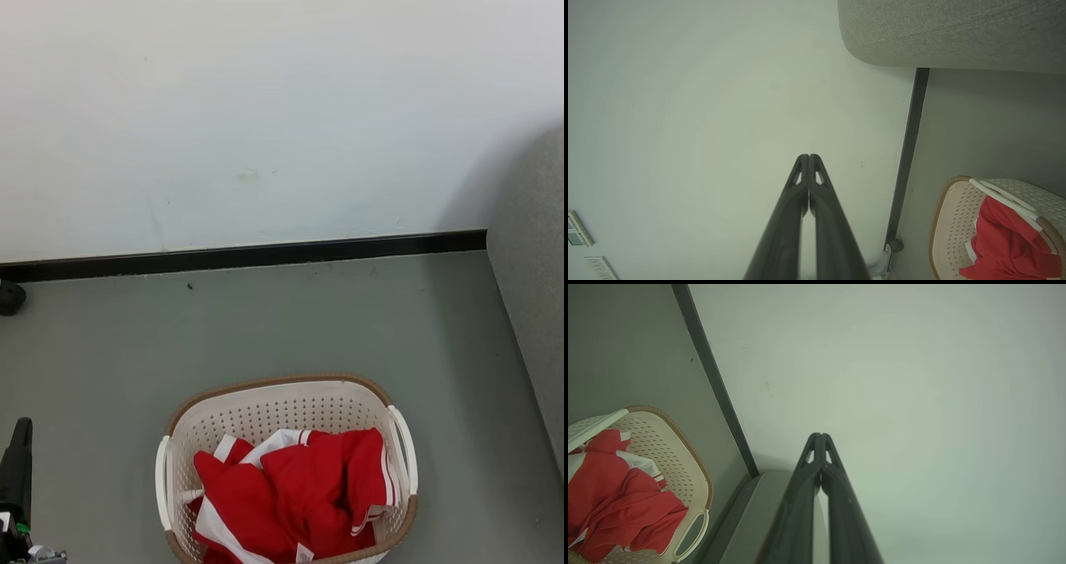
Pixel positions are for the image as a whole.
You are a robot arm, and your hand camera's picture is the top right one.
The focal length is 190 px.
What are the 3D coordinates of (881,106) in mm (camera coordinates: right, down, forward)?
(212, -164, 636)

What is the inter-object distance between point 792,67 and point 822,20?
0.473 ft

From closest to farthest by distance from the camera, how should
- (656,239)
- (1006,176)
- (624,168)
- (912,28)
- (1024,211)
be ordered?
1. (912,28)
2. (1024,211)
3. (1006,176)
4. (624,168)
5. (656,239)

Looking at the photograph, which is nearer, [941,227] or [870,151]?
[941,227]

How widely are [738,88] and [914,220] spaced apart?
79.3 centimetres

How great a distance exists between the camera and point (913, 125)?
0.678m

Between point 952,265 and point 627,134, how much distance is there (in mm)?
963

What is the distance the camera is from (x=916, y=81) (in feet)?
2.021

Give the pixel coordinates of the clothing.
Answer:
(1007, 240)

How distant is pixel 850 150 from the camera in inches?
27.10

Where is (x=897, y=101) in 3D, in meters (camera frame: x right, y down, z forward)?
(0.268, -0.179, 0.639)

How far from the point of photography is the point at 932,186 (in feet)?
2.111

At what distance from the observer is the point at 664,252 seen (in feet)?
2.374

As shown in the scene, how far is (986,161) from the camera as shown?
0.457 meters

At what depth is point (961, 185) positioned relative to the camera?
1.320 ft

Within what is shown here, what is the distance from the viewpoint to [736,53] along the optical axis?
0.505 m

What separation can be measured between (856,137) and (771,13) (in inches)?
17.23

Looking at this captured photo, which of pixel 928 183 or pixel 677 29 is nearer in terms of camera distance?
pixel 677 29
